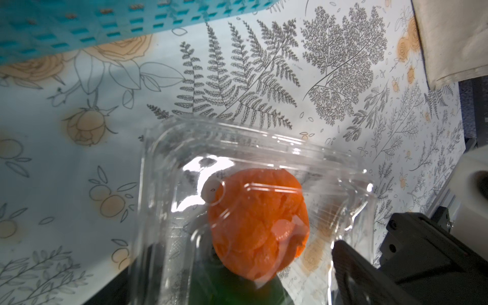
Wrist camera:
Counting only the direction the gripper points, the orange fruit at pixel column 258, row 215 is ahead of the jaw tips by 1.0 centimetres.
